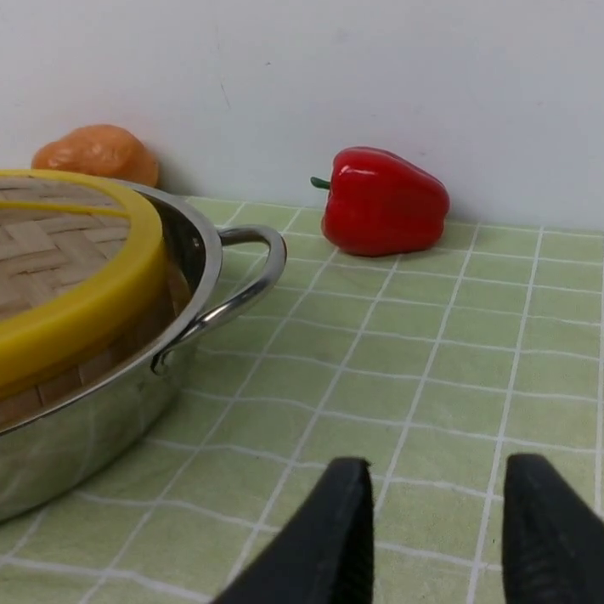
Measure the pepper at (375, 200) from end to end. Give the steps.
Actual size ≈ 8.8 cm
Edge pixels: (325, 207), (446, 191)
Size in the image = √((446 − 325)² + (207 − 191)²) = 122 px
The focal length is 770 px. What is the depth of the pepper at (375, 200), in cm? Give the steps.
Distance = focal length × actual size / size in the image = 770 × 8.8 / 122 = 55.5 cm
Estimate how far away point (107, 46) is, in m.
0.593
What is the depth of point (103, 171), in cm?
57.2
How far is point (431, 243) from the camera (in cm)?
56.0
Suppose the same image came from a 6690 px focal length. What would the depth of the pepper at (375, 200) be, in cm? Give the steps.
Distance = focal length × actual size / size in the image = 6690 × 8.8 / 122 = 482.6 cm
